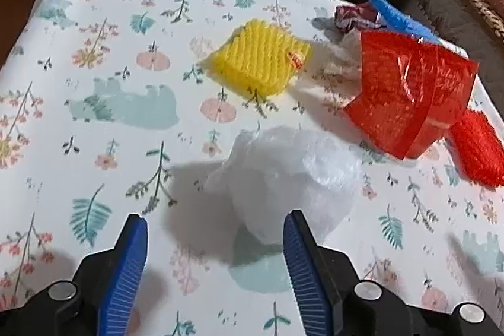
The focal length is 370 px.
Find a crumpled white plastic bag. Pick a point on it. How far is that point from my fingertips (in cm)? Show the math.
Where the fingertips would meet: pixel (214, 223), depth ≈ 13.1 cm
Crumpled white plastic bag: pixel (291, 176), depth ≈ 14.6 cm
Forward = object depth - fingertip depth = 14.6 - 13.1 = 1.5 cm
Right of the fingertips ≈ 3.1 cm
Down from the fingertips ≈ -1.5 cm
Distance = √(forward² + right² + down²) = √(1.5² + 3.1² + (-1.5)²) = 3.8 cm
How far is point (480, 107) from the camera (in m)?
0.353
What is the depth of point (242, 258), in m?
0.168
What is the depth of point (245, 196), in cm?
15.8
